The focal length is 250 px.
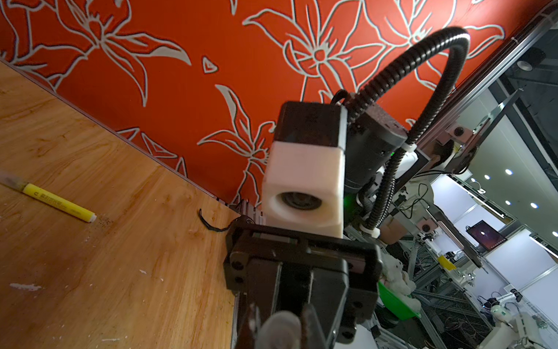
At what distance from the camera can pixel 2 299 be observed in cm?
27.1

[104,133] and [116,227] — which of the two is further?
[104,133]

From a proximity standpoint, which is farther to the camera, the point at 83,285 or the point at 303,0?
the point at 303,0

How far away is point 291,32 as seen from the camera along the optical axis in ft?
2.00

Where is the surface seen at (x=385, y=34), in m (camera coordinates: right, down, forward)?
(0.268, -0.329, 0.630)

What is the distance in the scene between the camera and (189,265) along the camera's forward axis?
0.47m

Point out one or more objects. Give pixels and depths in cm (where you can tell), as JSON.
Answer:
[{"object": "yellow pen", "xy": [57, 201], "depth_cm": 37.6}, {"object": "clear pen cap", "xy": [279, 346]}]

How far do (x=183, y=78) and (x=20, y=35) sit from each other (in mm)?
367

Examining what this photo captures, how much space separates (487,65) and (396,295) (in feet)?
3.37

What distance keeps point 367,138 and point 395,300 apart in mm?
1338

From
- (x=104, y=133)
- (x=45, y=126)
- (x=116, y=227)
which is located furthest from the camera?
(x=104, y=133)

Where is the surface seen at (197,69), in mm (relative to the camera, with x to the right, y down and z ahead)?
(-207, -249, 629)

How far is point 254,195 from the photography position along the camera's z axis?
0.80 metres

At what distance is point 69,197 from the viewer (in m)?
0.41

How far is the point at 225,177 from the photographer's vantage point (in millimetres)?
767

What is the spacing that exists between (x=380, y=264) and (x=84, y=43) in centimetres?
76.1

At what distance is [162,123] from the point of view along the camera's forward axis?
679 mm

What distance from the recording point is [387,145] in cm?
18.7
